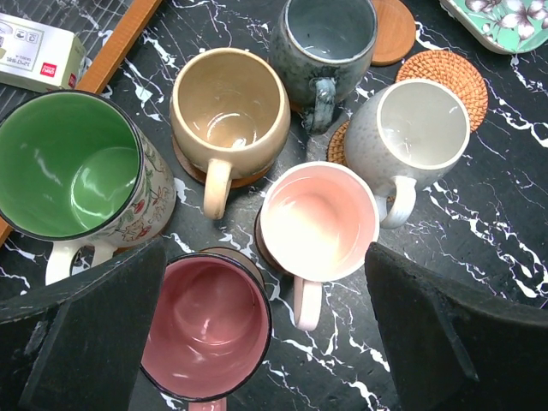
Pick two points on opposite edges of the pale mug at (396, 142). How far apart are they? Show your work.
Actual span: about 8.7 cm
Opposite edges: (358, 109), (438, 178)
Apparent span = sqrt((438 - 358)^2 + (178 - 109)^2) = 106 px
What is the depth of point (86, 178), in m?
0.311
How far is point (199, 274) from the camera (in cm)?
31.0
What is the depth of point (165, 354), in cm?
23.3
